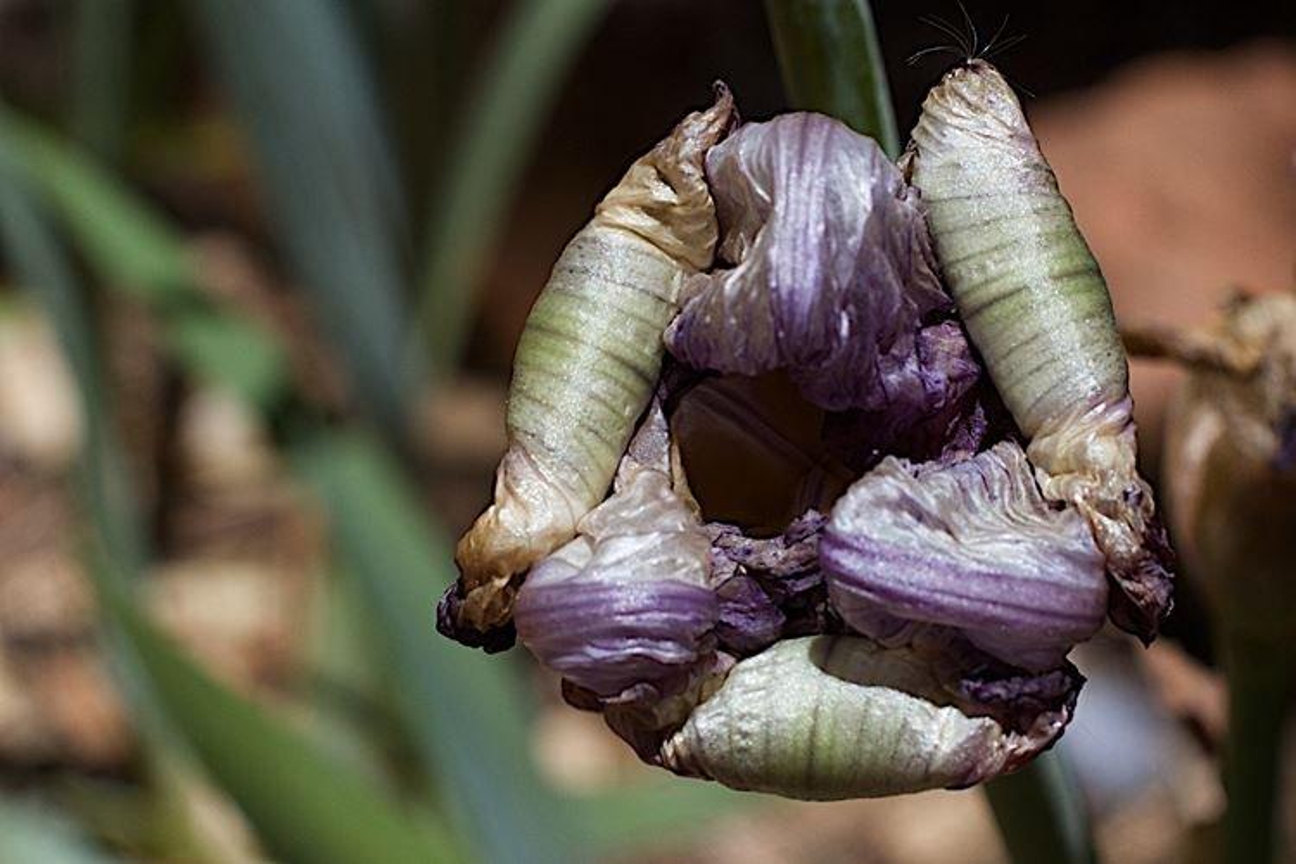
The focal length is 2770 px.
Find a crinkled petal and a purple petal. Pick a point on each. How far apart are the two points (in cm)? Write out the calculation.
Crinkled petal: at (852, 723), depth ≈ 14.7 cm
Purple petal: at (823, 273), depth ≈ 14.8 cm
Difference in the image plane ≈ 2.4 cm
Depth difference = 14.8 - 14.7 = 0.1 cm
Total distance = sqrt(difference in the image plane^2 + depth difference^2) = sqrt(2.4^2 + 0.1^2) = 2.4 cm
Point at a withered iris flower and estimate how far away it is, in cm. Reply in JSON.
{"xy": [851, 576], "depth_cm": 14.7}
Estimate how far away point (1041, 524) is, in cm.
15.0
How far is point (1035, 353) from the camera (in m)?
0.152
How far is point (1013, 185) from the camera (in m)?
0.152
